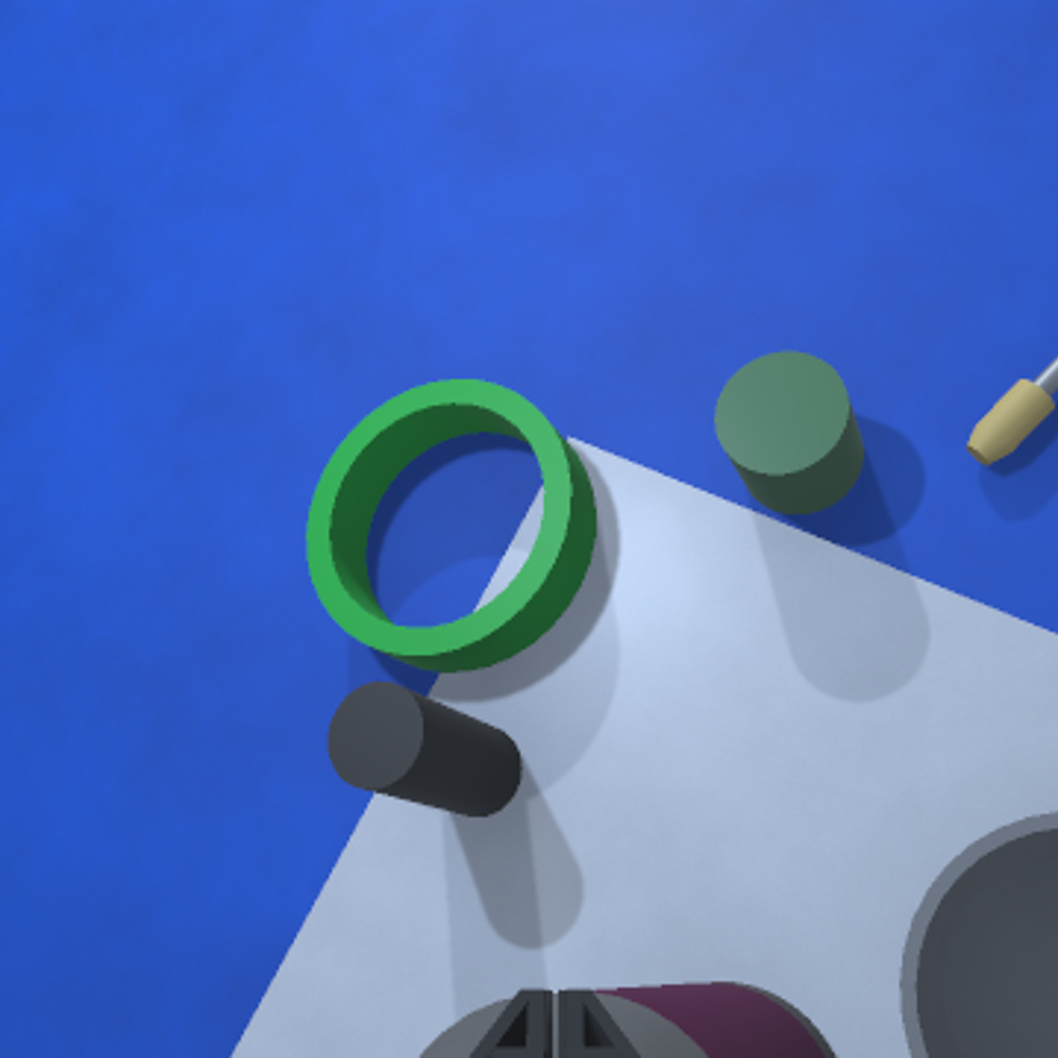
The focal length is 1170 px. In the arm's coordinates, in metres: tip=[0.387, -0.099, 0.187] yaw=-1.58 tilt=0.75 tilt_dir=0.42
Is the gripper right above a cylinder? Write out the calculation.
Cylinder: at (421, 750)
Going straight down, the gripper lands at: (852, 986)
Error right in the picture ≈ -0.096 m
Error up in the picture ≈ 0.056 m
Picture right, in the arm's axes = (cos(yaw), sin(yaw)) = (cos(-1.58), sin(-1.58)) = (-0.009, -1.000)
Picture up, in the arm's axes = (-sin(yaw), cos(yaw)) = (1.000, -0.009)
Move = error right × picture right + error up × picture up = -0.096 × (-0.009, -1.000) + 0.056 × (1.000, -0.009) = (0.057, 0.095) m
Goal = tip + move = (0.387, -0.099) + (0.057, 0.095) = (0.444, -0.004) m
Length of the move = √(0.057² + 0.095²) = 0.111 m
Lined up (within 0.02 m)? 0.111 ≥ 0.02, so no
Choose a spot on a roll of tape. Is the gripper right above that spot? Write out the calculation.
Roll of tape: at (380, 468)
Going straight down, the gripper lands at: (852, 986)
Error right in the picture ≈ -0.147 m
Error up in the picture ≈ 0.164 m
Picture right, in the arm's axes = (cos(yaw), sin(yaw)) = (cos(-1.58), sin(-1.58)) = (-0.009, -1.000)
Picture up, in the arm's axes = (-sin(yaw), cos(yaw)) = (1.000, -0.009)
Move = error right × picture right + error up × picture up = -0.147 × (-0.009, -1.000) + 0.164 × (1.000, -0.009) = (0.165, 0.146) m
Goal = tip + move = (0.387, -0.099) + (0.165, 0.146) = (0.552, 0.047) m
Length of the move = √(0.165² + 0.146²) = 0.220 m
Lined up (within 0.02 m)? 0.220 ≥ 0.02, so no
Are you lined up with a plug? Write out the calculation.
Plug: at (1033, 398)
Going straight down, the gripper lands at: (852, 986)
Error right in the picture ≈ 0.063 m
Error up in the picture ≈ 0.156 m
Picture right, in the arm's axes = (cos(yaw), sin(yaw)) = (cos(-1.58), sin(-1.58)) = (-0.009, -1.000)
Picture up, in the arm's axes = (-sin(yaw), cos(yaw)) = (1.000, -0.009)
Move = error right × picture right + error up × picture up = 0.063 × (-0.009, -1.000) + 0.156 × (1.000, -0.009) = (0.155, -0.064) m
Goal = tip + move = (0.387, -0.099) + (0.155, -0.064) = (0.542, -0.163) m
Length of the move = √(0.155² + (-0.064)²) = 0.168 m
Lined up (within 0.02 m)? 0.168 ≥ 0.02, so no
